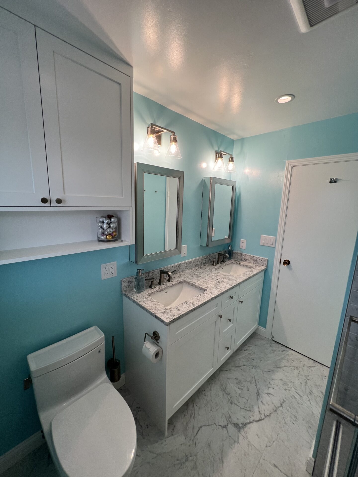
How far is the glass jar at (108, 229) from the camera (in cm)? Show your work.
Edge pixels: (107, 214), (107, 242)
True span ≈ 18.5 cm
Apparent span = 242 − 214 = 28 px
Focal length ≈ 190 px
Distance from the camera = focal length × true span ÷ apparent span = 190 × 18.5 ÷ 28 = 125.5 cm
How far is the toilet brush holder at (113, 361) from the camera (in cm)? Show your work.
Edge pixels: (112, 335), (114, 382)
True span ≈ 38.0 cm
Apparent span = √((114 − 112)² + (382 − 335)²) = 47 px
Distance from the camera = focal length × true span ÷ apparent span = 190 × 38.0 ÷ 47 = 153.6 cm
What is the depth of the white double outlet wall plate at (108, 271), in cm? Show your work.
Edge pixels: (116, 261), (101, 279)
True span ≈ 17.5 cm
Apparent span = √((116 − 101)² + (279 − 261)²) = 23 px
Distance from the camera = focal length × true span ÷ apparent span = 190 × 17.5 ÷ 23 = 144.6 cm
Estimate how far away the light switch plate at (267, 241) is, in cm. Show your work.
Edge pixels: (260, 239), (275, 242)
True span ≈ 18.3 cm
Apparent span = √((275 − 260)² + (242 − 239)²) = 15 px
Distance from the camera = focal length × true span ÷ apparent span = 190 × 18.3 ÷ 15 = 231.8 cm
